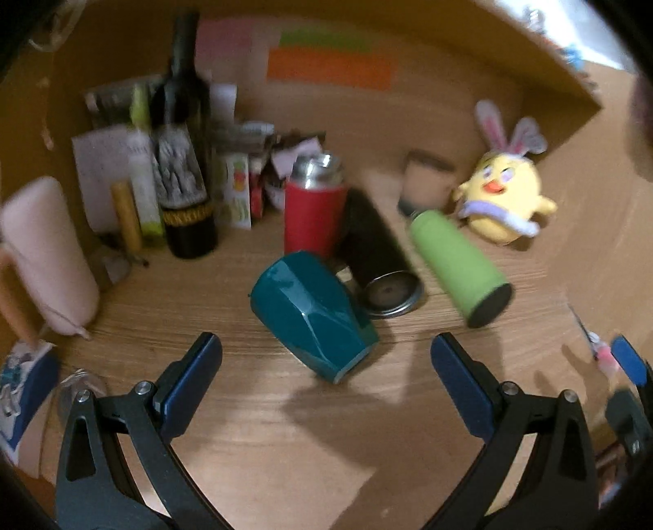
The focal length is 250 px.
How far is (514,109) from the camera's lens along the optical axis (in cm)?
34.9

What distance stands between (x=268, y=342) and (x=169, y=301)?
0.119 meters

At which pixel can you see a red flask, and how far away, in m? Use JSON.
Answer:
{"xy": [312, 208], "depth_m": 0.224}

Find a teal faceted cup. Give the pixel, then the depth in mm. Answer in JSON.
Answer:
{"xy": [312, 316], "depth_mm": 164}

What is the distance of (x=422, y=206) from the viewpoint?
39.6 cm

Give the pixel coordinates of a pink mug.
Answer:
[45,253]

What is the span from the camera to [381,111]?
14.53 inches

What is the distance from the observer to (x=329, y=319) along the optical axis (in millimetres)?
163

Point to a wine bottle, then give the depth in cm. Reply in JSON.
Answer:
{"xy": [186, 155], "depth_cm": 20.5}

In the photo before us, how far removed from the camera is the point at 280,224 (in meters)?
0.371

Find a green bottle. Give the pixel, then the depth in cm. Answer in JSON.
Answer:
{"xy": [461, 269], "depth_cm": 24.2}

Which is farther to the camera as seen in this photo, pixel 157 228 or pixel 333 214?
pixel 157 228

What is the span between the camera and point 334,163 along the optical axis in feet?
0.720

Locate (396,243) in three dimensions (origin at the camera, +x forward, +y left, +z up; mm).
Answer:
(257, -73, 22)

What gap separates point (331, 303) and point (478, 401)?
118 millimetres

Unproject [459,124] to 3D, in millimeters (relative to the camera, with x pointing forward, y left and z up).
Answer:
(385, -261, 275)

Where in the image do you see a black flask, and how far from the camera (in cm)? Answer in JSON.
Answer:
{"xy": [380, 253], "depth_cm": 23.3}

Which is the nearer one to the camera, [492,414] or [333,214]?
[492,414]

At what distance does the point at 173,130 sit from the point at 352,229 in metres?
0.221

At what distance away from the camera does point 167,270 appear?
26.0 cm

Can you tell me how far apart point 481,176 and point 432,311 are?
304mm

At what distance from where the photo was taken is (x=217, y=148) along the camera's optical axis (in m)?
0.270

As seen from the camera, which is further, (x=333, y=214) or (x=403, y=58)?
(x=403, y=58)
